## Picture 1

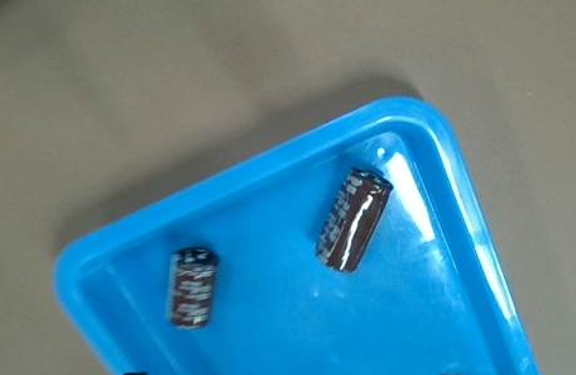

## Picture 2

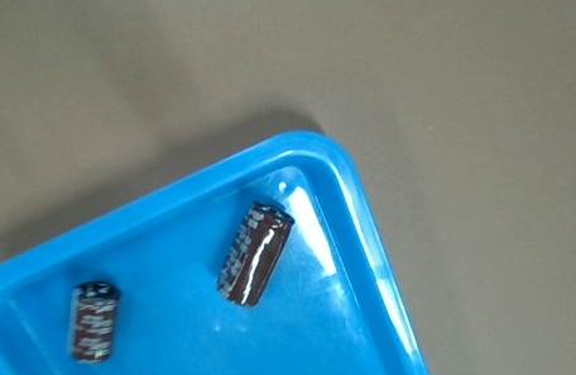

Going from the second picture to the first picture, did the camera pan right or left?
Left.
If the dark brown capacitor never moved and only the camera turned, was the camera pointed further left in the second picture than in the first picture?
No.
